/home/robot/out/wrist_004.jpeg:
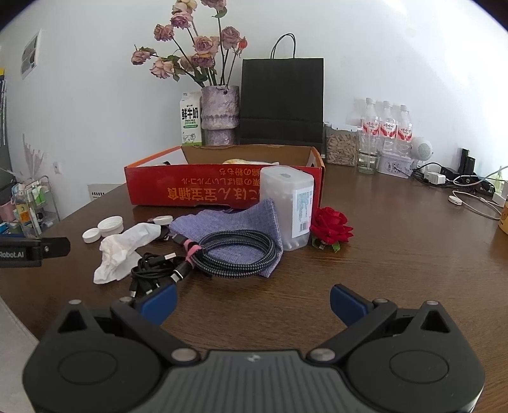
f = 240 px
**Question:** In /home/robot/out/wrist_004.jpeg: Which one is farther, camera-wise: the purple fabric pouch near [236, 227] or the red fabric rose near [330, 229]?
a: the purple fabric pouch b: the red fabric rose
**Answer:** a: the purple fabric pouch

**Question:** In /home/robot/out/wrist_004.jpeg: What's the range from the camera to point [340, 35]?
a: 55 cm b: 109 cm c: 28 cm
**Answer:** a: 55 cm

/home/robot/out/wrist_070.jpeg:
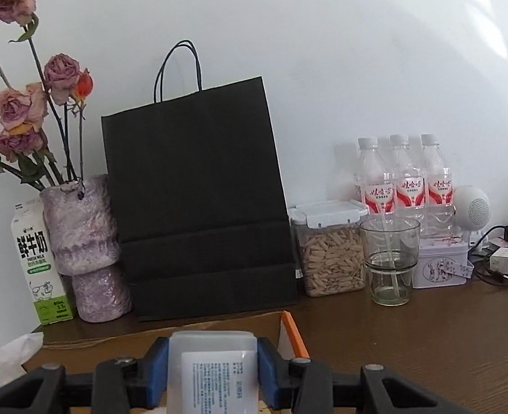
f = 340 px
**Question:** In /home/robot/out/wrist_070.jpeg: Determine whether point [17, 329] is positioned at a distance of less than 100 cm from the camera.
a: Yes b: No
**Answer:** a: Yes

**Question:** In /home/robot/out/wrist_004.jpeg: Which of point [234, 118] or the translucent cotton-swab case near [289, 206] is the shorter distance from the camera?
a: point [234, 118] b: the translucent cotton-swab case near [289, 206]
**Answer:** b: the translucent cotton-swab case near [289, 206]

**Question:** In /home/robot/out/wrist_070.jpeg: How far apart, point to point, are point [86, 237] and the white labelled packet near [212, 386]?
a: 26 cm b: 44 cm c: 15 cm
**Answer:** b: 44 cm

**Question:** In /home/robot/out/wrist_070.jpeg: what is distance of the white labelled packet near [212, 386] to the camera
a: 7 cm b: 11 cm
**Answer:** b: 11 cm

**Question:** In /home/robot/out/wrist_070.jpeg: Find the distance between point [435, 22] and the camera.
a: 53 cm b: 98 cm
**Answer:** a: 53 cm

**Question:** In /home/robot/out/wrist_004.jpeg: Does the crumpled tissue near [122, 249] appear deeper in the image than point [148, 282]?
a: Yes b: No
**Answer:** a: Yes

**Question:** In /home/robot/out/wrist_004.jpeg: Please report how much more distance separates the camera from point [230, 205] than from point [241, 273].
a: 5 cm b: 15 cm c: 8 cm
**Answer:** b: 15 cm

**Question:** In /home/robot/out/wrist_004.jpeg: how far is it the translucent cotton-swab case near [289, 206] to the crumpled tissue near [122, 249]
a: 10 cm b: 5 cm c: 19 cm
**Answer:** c: 19 cm

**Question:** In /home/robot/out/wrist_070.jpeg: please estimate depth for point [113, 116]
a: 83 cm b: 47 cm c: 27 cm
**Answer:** b: 47 cm

